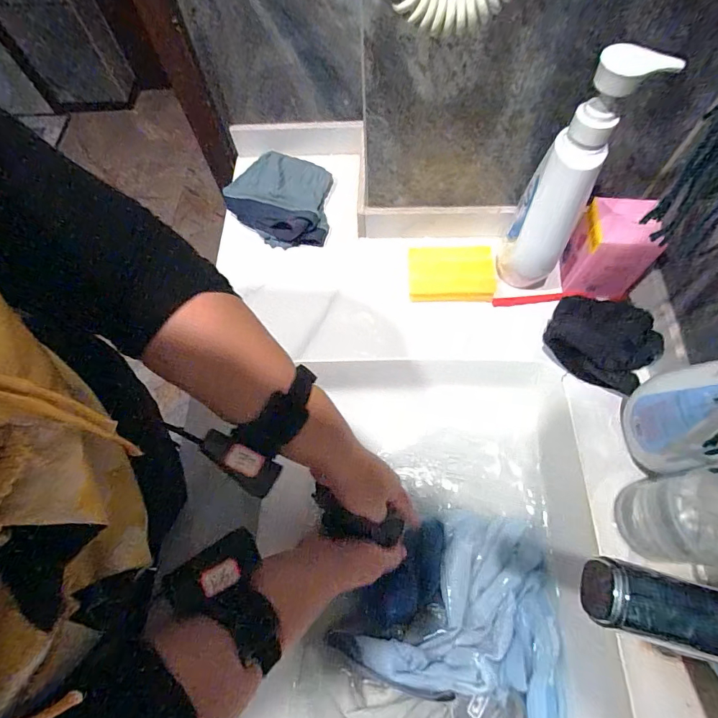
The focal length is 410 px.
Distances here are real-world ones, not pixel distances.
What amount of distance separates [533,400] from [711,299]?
0.660 ft

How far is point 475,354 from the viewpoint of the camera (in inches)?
19.63

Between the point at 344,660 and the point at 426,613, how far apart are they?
10.0cm

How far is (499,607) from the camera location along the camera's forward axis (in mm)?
455

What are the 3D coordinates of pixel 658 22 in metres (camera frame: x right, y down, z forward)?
(0.252, -0.283, 0.346)

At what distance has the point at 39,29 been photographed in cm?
50.8

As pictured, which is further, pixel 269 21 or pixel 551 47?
pixel 269 21

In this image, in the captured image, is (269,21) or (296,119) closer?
(269,21)

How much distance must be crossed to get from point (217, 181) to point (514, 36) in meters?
0.487

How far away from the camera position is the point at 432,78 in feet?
1.269

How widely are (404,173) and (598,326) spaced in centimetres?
28.3

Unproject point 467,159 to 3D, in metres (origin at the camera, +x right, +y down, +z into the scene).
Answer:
(0.123, -0.226, 0.467)

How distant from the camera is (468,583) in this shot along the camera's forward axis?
46.4 centimetres

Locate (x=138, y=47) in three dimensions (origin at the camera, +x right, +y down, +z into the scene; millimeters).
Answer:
(-278, -394, 520)

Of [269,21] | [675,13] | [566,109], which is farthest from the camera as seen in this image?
[269,21]

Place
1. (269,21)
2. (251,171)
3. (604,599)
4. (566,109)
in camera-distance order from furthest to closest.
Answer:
(251,171) > (269,21) > (566,109) > (604,599)

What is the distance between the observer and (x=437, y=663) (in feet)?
1.404

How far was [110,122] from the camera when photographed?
605 millimetres

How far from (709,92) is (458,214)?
0.832 feet

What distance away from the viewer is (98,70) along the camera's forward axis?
550mm

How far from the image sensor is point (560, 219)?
1.416 feet

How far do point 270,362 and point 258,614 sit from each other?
20.0 centimetres
